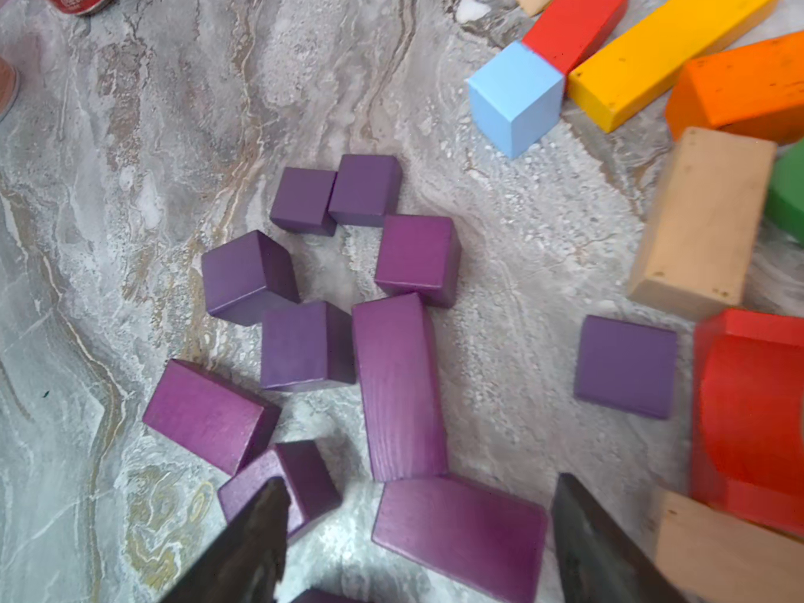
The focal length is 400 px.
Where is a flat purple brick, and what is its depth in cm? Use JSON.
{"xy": [459, 537], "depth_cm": 14.2}
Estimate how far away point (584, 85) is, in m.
0.181
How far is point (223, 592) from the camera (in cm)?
6.9
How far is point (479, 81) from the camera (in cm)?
17.8
